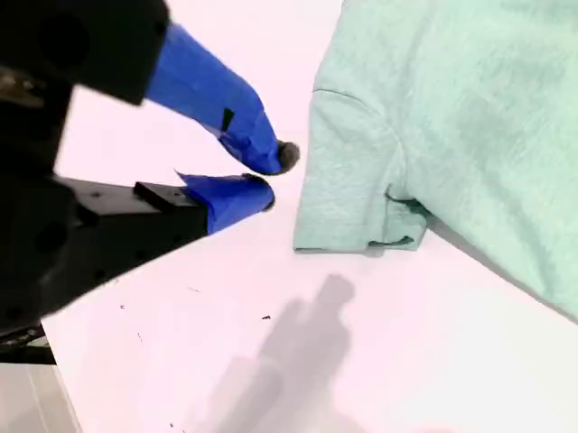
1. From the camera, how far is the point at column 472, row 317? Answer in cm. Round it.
15 centimetres
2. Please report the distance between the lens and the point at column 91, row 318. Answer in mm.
297 millimetres
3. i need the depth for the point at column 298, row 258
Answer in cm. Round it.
20 centimetres
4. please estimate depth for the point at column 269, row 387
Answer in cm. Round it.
19 centimetres
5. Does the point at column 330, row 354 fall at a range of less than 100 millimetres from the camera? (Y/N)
N
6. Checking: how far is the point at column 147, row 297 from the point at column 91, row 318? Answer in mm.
66 millimetres
